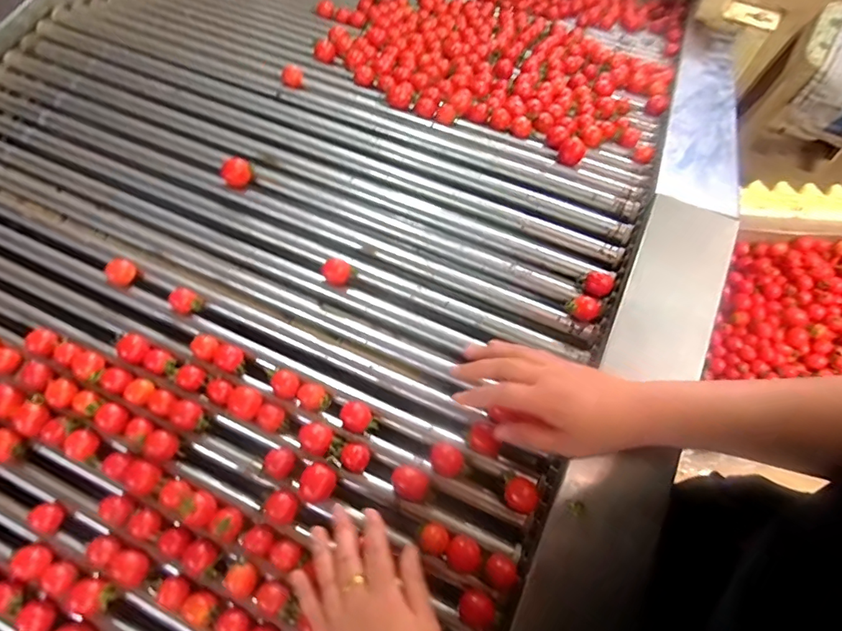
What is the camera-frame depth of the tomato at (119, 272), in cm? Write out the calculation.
Opposite edges: (103, 272), (138, 272)
Physical size across the line of sight ≈ 3.7 cm
Size in the image = 138 - 103 = 35 px
Focal length ≈ 490 px
Depth = focal length * physical size / size in the image = 490 * 3.7 / 35 = 51.8 cm
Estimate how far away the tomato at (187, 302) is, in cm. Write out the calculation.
Opposite edges: (168, 301), (203, 301)
Physical size across the line of sight ≈ 3.6 cm
Size in the image = 203 - 168 = 35 px
Depth = focal length * physical size / size in the image = 490 * 3.6 / 35 = 50.4 cm
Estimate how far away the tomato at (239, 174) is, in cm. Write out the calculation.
Opposite edges: (220, 173), (253, 173)
Physical size across the line of sight ≈ 3.9 cm
Size in the image = 253 - 220 = 33 px
Depth = focal length * physical size / size in the image = 490 * 3.9 / 33 = 57.9 cm
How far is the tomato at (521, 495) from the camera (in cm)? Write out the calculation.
Opposite edges: (521, 476), (521, 514)
Physical size across the line of sight ≈ 3.3 cm
Size in the image = 514 - 476 = 38 px
Depth = focal length * physical size / size in the image = 490 * 3.3 / 38 = 42.6 cm
